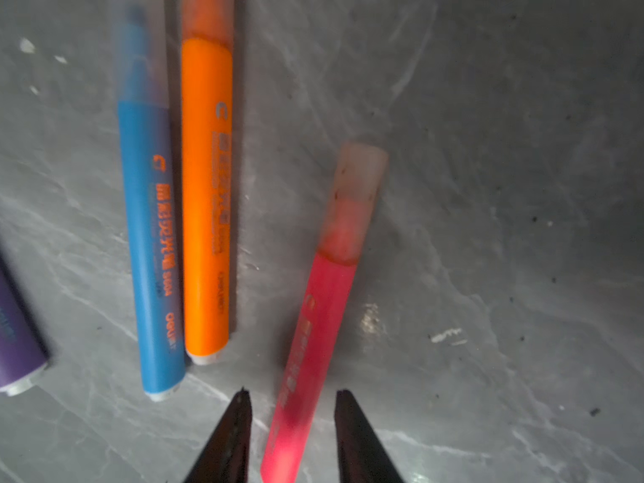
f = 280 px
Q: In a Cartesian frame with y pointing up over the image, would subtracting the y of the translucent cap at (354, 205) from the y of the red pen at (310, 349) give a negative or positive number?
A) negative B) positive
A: A) negative
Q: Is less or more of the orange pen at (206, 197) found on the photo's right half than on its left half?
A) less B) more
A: A) less
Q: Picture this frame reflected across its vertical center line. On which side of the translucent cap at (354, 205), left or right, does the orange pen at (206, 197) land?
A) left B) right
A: B) right
